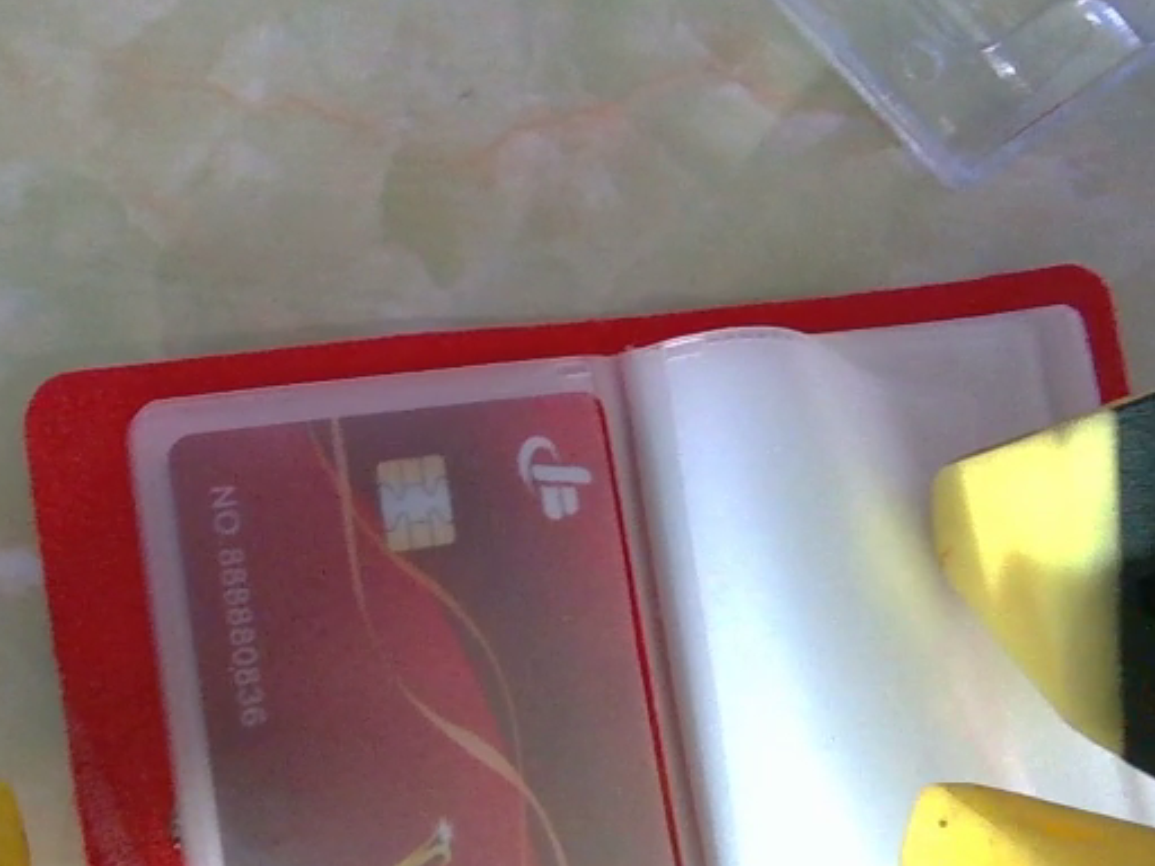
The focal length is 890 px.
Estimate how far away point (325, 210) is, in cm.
12.0
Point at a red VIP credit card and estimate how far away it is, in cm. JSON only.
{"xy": [429, 853], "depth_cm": 10.3}
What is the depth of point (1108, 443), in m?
0.09
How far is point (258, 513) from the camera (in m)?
0.10
